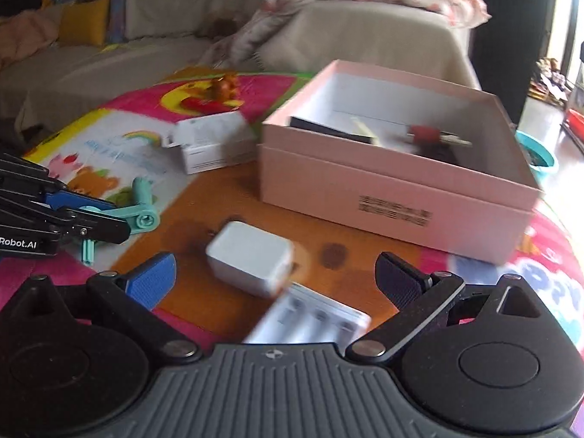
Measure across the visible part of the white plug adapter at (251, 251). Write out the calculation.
Real span ≈ 3.9 cm
Edges: (237, 288), (261, 229)
Span in the image = √((261 − 237)² + (288 − 229)²) = 64 px
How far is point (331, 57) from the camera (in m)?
0.492
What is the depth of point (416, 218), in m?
0.200
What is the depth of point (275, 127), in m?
0.212
